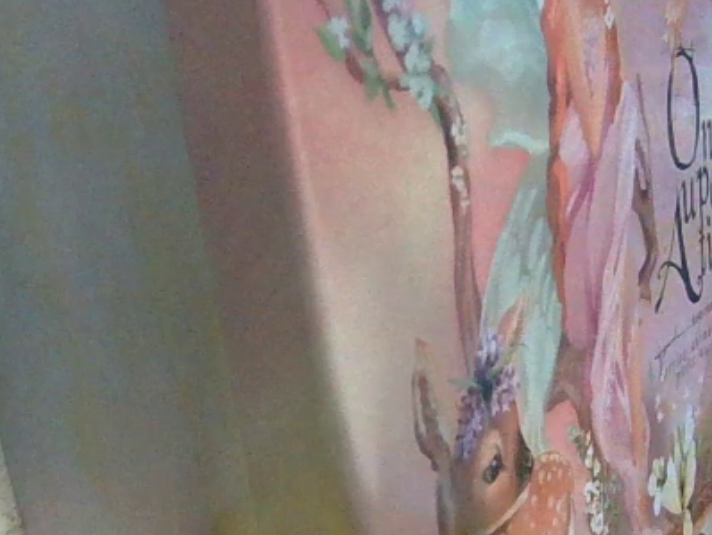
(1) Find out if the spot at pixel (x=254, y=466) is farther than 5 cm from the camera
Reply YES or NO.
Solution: YES.
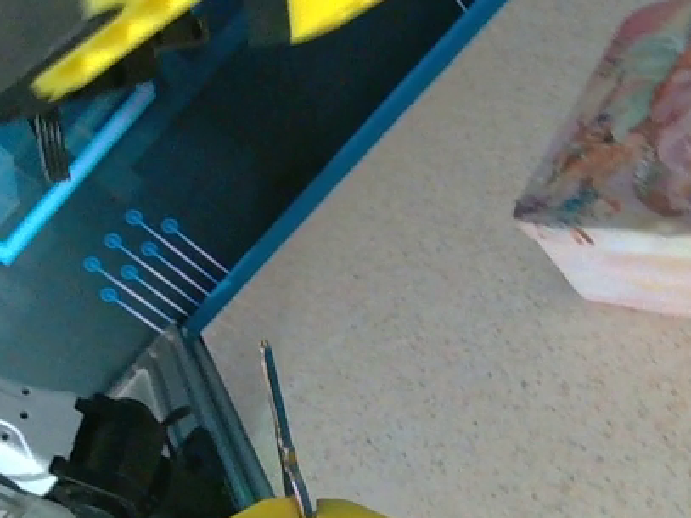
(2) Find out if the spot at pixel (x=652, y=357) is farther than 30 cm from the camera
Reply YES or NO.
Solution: YES.
